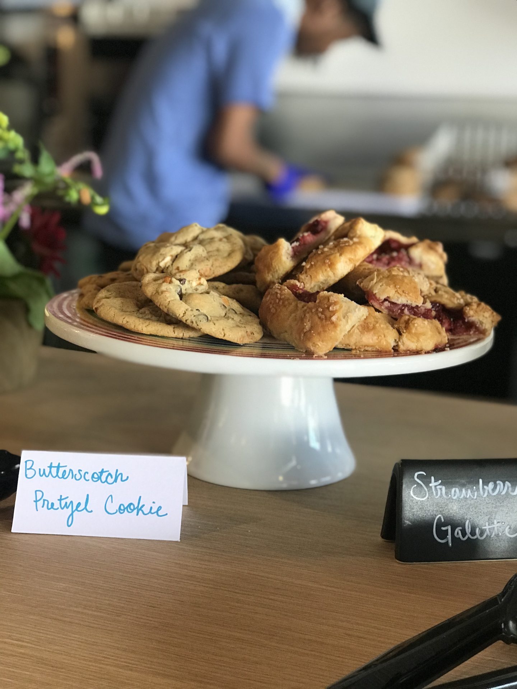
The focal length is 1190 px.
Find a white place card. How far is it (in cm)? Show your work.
Pixel: (101, 495)
Endpoints: (17, 493), (186, 497)
Size in pixels = √((186 − 17)² + (497 − 493)²) = 169 px
Real size ≈ 10.3 cm
Depth = focal length × real size ÷ size in pixels = 1190 × 10.3 ÷ 169 = 72.5 cm
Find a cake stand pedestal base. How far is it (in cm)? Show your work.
Pixel: (265, 432)
Endpoints: (185, 429), (345, 438)
Size in pixels = √((345 − 185)² + (438 − 429)²) = 160 px
Real size ≈ 10.9 cm
Depth = focal length × real size ÷ size in pixels = 1190 × 10.9 ÷ 160 = 81.1 cm
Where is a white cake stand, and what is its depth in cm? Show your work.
Pixel: (252, 397)
Endpoints: (49, 328), (483, 353)
Size in pixels = √((483 − 49)² + (353 − 328)²) = 435 px
Real size ≈ 29.3 cm
Depth = focal length × real size ÷ size in pixels = 1190 × 29.3 ÷ 435 = 80.2 cm
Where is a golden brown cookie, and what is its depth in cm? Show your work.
Pixel: (203, 309)
Endpoints: (143, 280), (261, 336)
Size in pixels = √((261 − 143)² + (336 − 280)²) = 131 px
Real size ≈ 8.2 cm
Depth = focal length × real size ÷ size in pixels = 1190 × 8.2 ÷ 131 = 74.5 cm
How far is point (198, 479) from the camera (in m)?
0.811
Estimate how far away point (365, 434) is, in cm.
92.9
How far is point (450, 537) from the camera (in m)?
0.706
